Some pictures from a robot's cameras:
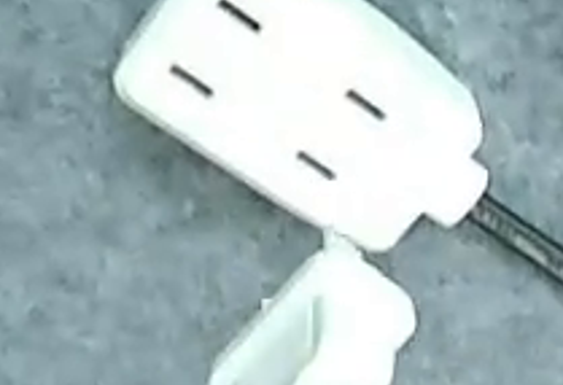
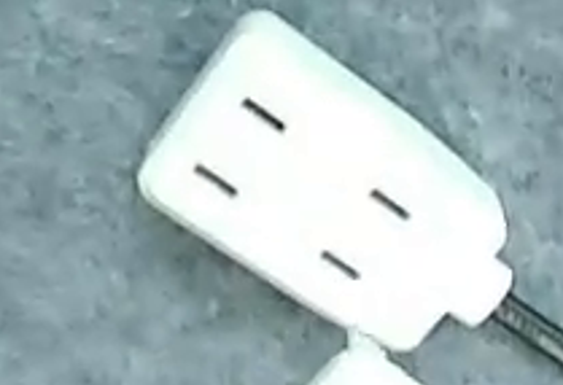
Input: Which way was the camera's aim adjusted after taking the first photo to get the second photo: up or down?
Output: up
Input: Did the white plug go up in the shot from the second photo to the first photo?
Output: yes
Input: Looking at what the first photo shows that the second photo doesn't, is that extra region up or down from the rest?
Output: down
